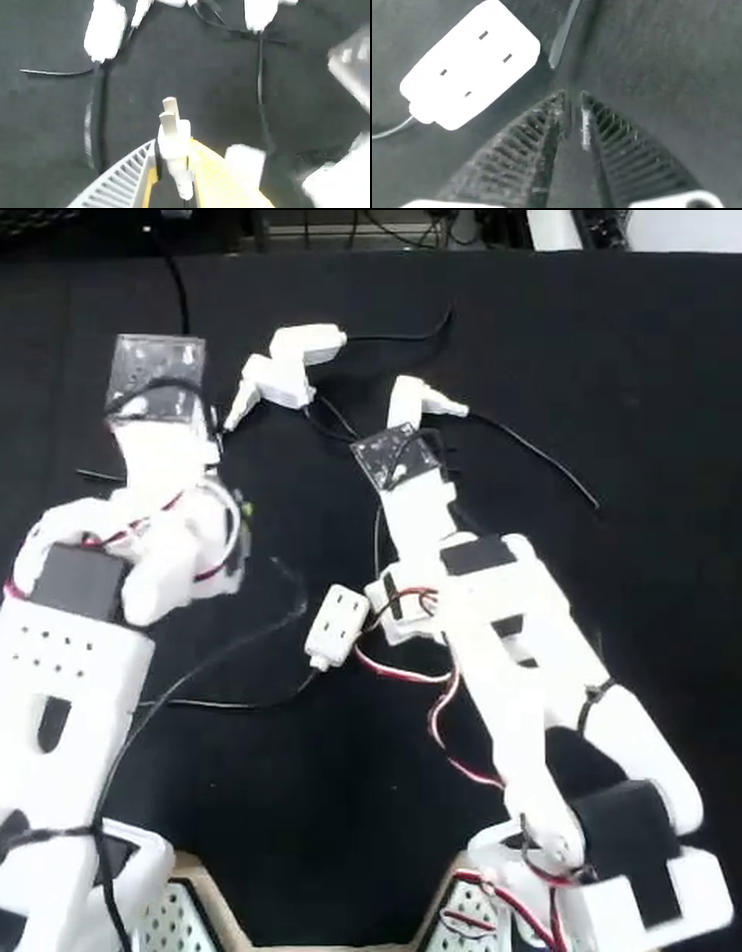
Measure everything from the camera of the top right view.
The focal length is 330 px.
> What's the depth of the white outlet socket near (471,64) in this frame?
It's roughly 12.5cm from the lens.
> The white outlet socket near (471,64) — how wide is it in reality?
That'd be about 3.0cm.
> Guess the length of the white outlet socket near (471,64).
Roughly 5.5cm.
